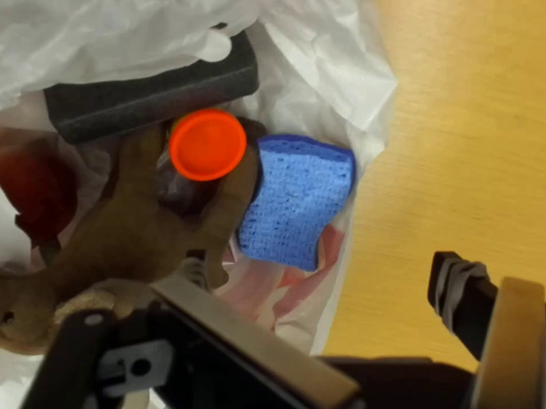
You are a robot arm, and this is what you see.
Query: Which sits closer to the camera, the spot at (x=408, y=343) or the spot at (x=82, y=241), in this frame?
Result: The spot at (x=82, y=241).
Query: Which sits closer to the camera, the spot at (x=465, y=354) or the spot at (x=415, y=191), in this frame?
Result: The spot at (x=415, y=191).
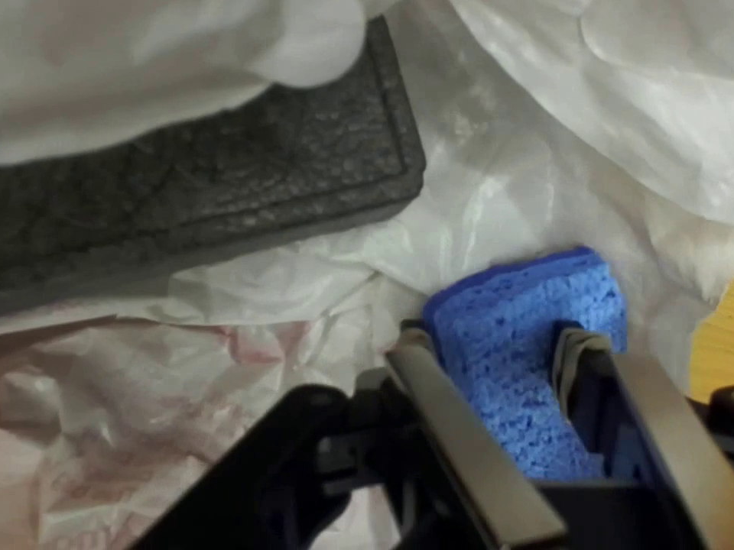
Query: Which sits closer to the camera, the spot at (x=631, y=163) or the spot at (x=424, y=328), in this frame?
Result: The spot at (x=631, y=163).
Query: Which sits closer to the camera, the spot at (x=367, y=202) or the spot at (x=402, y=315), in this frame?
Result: The spot at (x=367, y=202).
